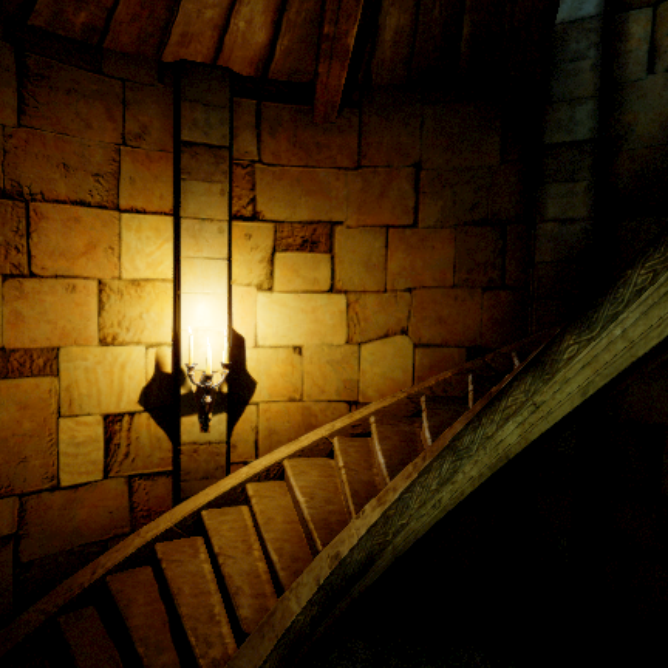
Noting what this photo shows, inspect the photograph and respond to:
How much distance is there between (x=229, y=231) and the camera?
4.98 metres

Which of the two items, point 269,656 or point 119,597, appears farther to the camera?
point 119,597

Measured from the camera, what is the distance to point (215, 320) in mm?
4908

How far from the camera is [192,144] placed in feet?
15.5

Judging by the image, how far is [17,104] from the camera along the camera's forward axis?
13.2ft

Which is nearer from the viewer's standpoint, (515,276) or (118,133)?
(118,133)

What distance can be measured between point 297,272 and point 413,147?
1.79 meters

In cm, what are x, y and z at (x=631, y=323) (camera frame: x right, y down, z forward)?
(143, -5, 246)

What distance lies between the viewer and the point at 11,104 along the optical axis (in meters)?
3.98

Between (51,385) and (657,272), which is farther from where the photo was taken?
(51,385)

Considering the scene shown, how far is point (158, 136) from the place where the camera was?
4.71 meters

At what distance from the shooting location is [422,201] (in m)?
5.26

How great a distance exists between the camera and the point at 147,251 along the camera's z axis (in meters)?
4.73

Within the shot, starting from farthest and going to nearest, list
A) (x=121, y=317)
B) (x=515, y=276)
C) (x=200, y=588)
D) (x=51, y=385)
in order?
(x=515, y=276), (x=121, y=317), (x=51, y=385), (x=200, y=588)

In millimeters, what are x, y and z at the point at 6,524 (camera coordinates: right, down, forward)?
(-2814, 1643, 4123)

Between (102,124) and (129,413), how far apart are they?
107 inches

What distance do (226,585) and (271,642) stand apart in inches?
34.5

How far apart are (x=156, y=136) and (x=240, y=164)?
33.1 inches

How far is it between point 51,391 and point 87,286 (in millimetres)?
999

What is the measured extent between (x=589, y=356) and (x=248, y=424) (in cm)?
356

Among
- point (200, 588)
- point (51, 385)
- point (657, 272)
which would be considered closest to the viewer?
point (657, 272)

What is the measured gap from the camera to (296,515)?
13.5ft

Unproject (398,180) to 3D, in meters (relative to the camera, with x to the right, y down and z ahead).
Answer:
(0.68, -1.63, 5.27)
